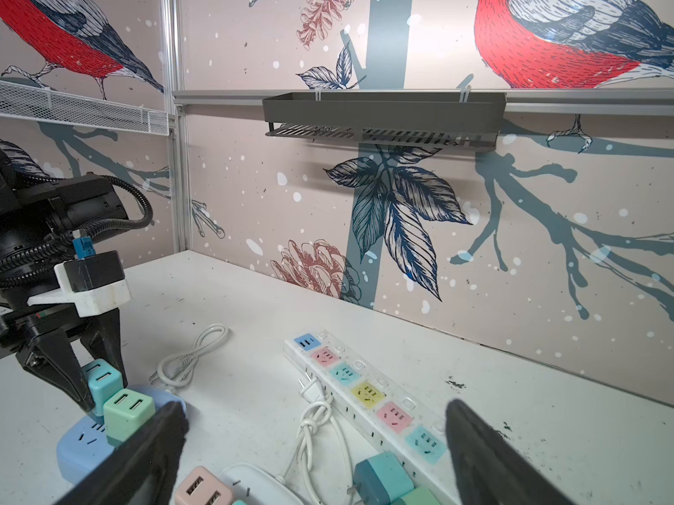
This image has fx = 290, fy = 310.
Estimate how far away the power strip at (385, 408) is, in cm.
36.5
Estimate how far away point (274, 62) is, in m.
0.684
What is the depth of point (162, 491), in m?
0.082
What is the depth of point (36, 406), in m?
0.350
